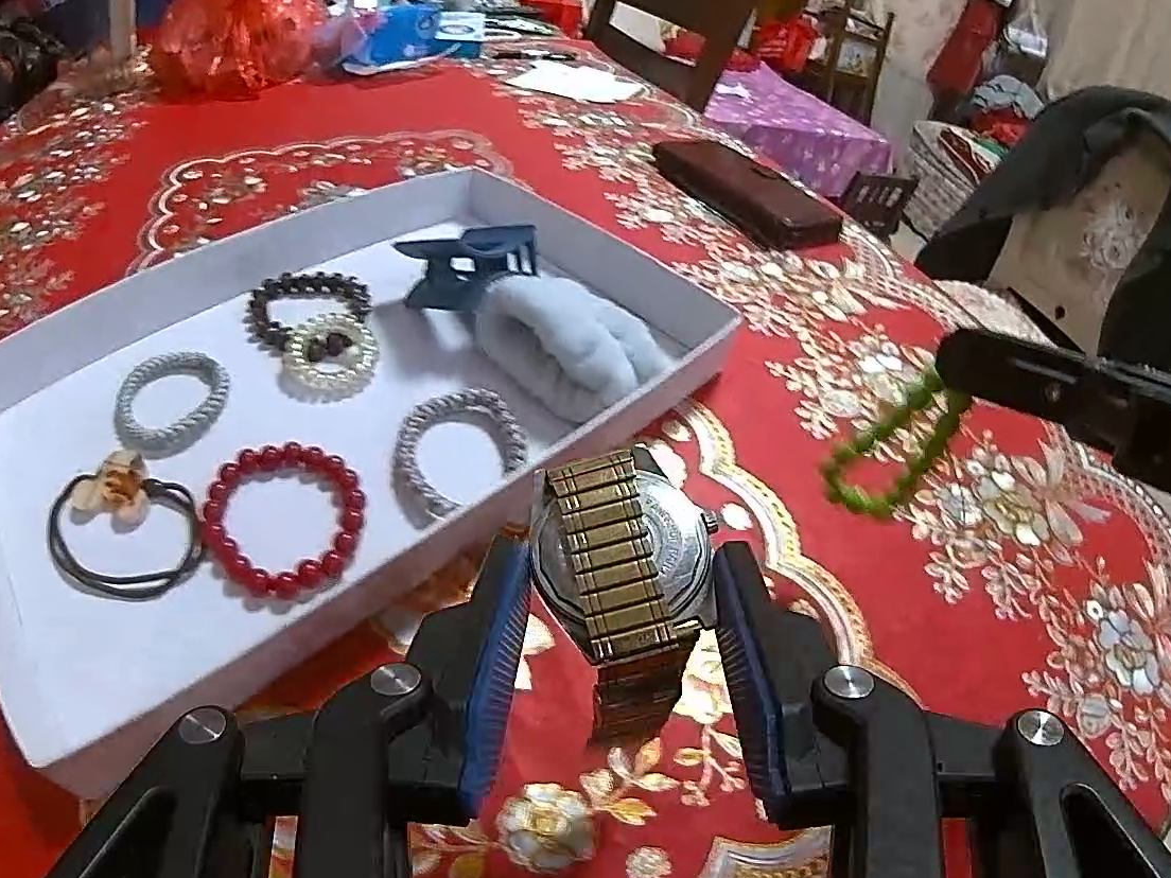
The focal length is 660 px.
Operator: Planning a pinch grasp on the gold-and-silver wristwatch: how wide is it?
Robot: 1 inch
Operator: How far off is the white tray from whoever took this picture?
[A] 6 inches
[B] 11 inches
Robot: [A] 6 inches
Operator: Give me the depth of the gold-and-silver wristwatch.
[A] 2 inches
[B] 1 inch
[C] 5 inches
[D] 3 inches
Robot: [C] 5 inches
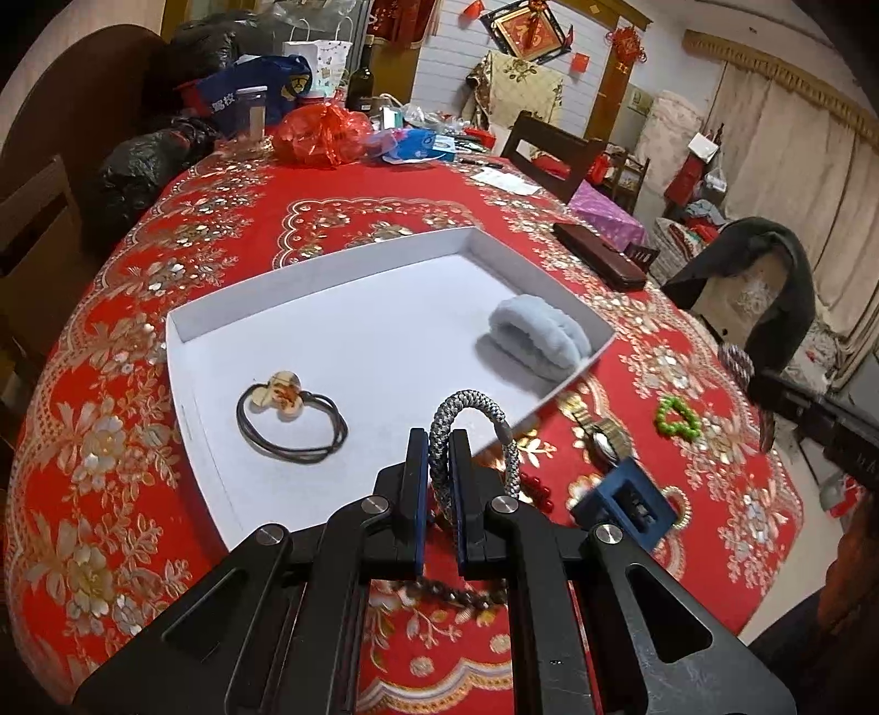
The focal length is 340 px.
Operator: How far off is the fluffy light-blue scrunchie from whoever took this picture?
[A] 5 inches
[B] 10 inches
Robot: [B] 10 inches
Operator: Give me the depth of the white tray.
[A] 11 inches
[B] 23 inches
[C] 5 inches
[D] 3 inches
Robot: [A] 11 inches
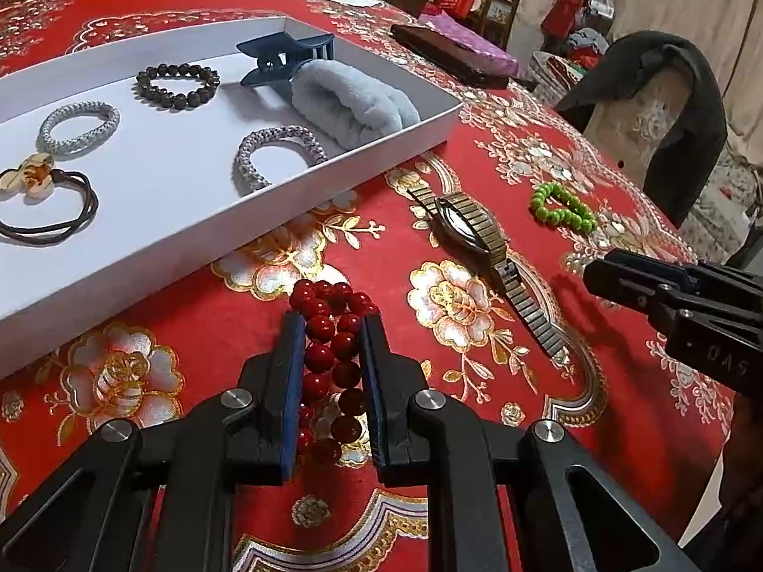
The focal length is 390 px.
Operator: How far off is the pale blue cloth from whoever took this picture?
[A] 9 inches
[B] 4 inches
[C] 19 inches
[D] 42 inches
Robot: [A] 9 inches
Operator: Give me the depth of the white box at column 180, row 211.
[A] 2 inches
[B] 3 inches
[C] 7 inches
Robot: [C] 7 inches
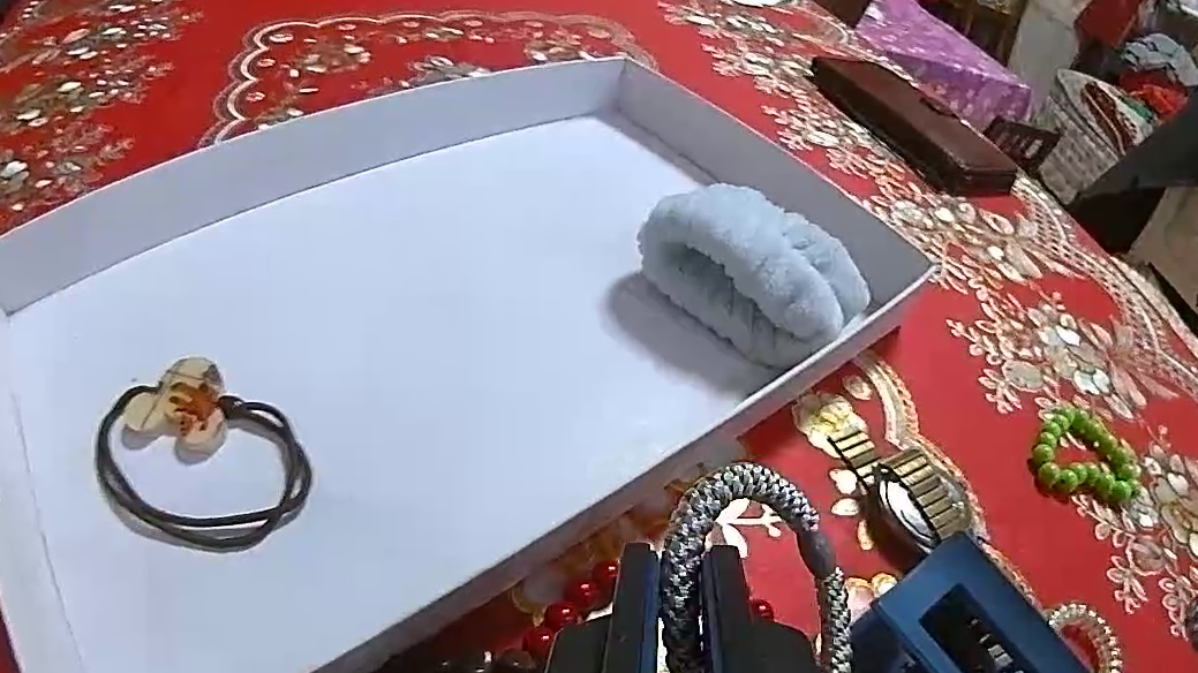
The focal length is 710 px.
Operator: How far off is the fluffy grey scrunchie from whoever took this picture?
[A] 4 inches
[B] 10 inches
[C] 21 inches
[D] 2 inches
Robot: [B] 10 inches
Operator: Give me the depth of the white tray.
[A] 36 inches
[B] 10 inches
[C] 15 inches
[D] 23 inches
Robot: [B] 10 inches
